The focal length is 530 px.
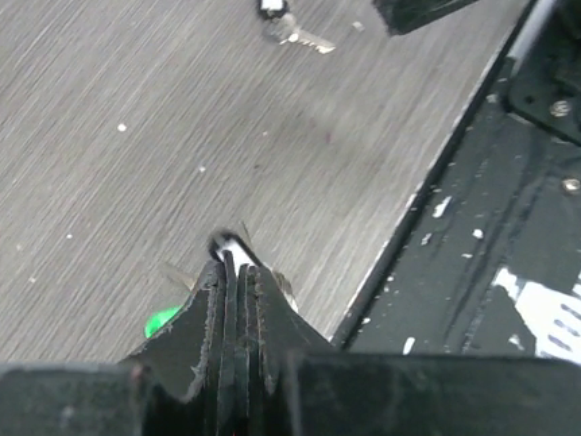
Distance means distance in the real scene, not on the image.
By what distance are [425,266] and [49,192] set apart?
24.5cm

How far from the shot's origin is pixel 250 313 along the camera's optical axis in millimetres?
103

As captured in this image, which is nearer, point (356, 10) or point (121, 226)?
point (121, 226)

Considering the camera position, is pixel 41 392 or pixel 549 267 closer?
pixel 41 392

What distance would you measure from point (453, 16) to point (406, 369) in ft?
1.343

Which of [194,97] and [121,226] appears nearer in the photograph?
[121,226]

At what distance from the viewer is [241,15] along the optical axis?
1.243 ft

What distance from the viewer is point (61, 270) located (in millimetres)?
317

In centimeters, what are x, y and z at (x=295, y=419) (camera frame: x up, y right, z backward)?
(-1.5, 0.0, -4.0)

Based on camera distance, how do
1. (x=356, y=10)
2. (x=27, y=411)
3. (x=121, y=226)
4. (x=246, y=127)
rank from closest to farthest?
(x=27, y=411)
(x=121, y=226)
(x=246, y=127)
(x=356, y=10)

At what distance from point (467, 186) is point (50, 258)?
0.273 m

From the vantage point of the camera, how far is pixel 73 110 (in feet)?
1.135

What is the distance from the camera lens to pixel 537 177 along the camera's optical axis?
0.365 metres

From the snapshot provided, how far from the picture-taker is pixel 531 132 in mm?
375

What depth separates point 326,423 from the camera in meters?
0.034

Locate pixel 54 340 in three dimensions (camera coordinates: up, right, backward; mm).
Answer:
(-73, -141, -306)

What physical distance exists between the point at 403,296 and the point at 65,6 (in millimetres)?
309

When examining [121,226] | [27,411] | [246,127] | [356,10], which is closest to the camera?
[27,411]

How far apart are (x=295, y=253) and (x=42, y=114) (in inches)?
7.61

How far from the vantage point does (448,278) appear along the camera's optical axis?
0.341 metres

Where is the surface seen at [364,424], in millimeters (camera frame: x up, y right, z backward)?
(-13, 4, -33)

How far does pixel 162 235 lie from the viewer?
0.330 metres

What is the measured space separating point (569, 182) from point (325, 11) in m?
0.206
